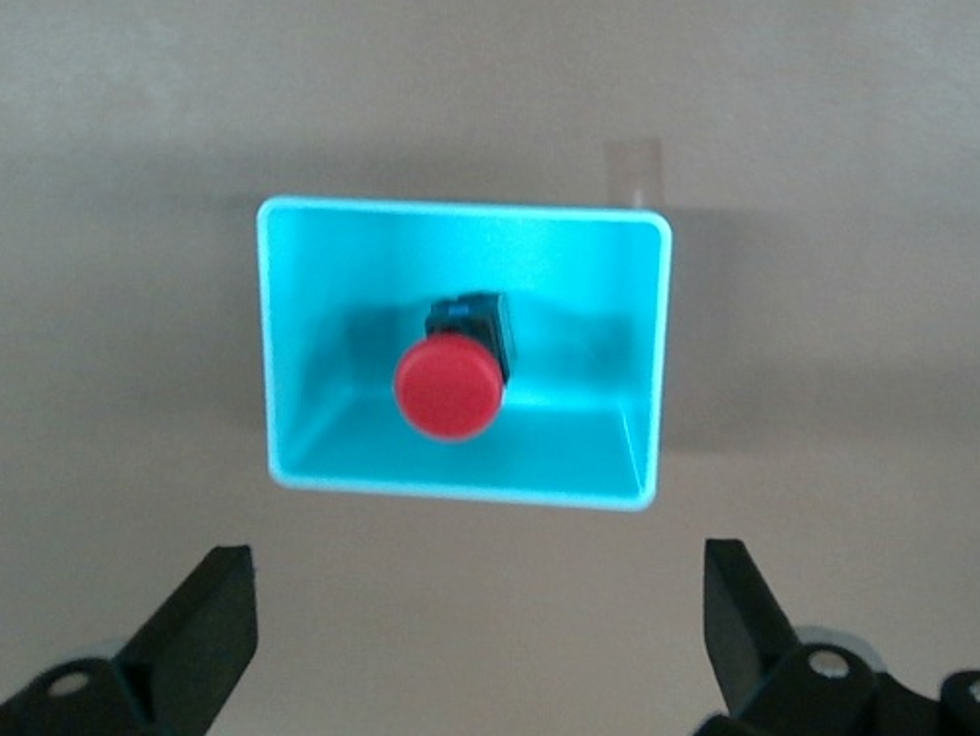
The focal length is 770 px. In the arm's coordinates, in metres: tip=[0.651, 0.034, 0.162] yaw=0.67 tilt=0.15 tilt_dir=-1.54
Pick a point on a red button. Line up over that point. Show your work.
Red button: at (449, 380)
Spot straight below the gripper: (545, 322)
Offset right in the image ≈ -0.029 m
Offset up in the image ≈ 0.001 m
Image right, in the arm's axes = (cos(yaw), sin(yaw)) = (cos(0.67), sin(0.67)) = (0.784, 0.621)
Image up, in the arm's axes = (-sin(yaw), cos(yaw)) = (-0.621, 0.784)
Move = offset right × image right + offset up × image up = -0.029 × (0.784, 0.621) + 0.001 × (-0.621, 0.784) = (-0.023, -0.017) m
Target = tip + move = (0.651, 0.034) + (-0.023, -0.017) = (0.628, 0.017) m
Length of the move = √((-0.023)² + (-0.017)²) = 0.029 m
Lined up before moving (within 0.02 m)? 0.029 ≥ 0.02, so no
